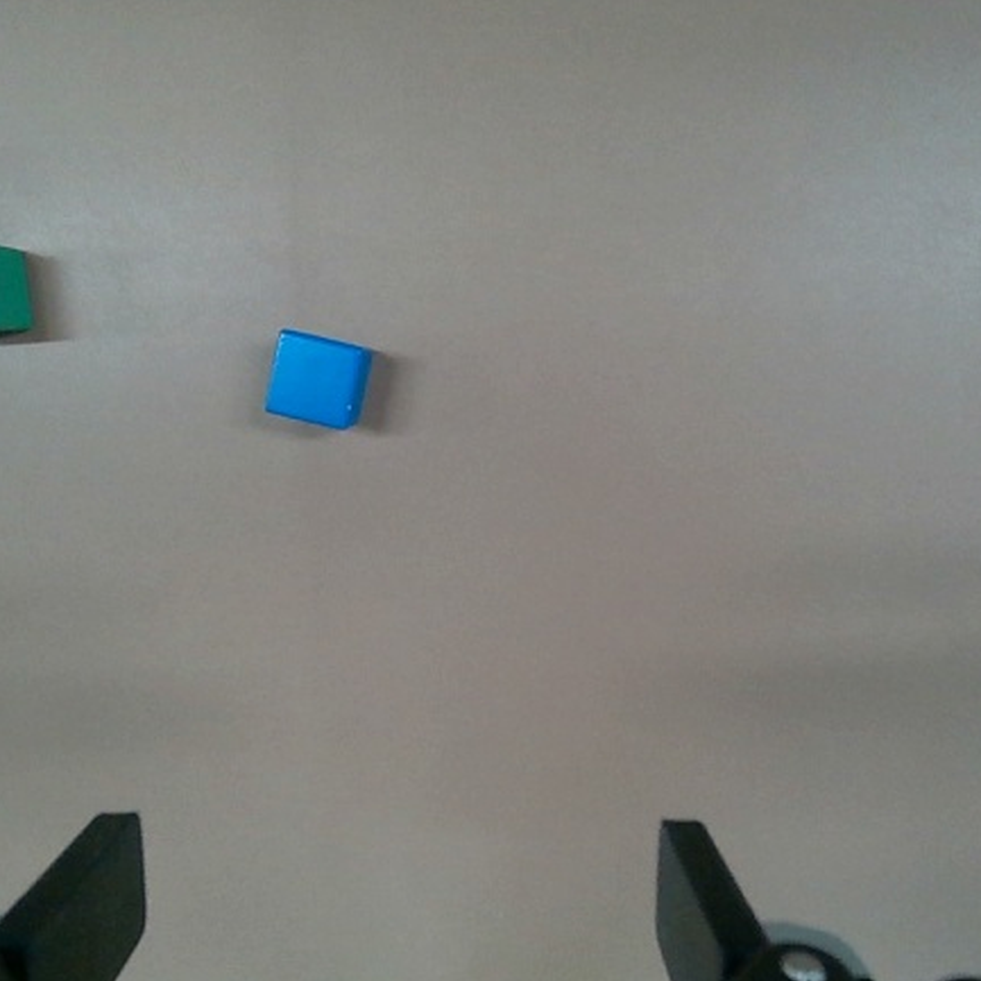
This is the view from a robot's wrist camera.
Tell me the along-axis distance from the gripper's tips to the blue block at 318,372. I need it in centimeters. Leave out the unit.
36.0
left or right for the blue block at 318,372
left
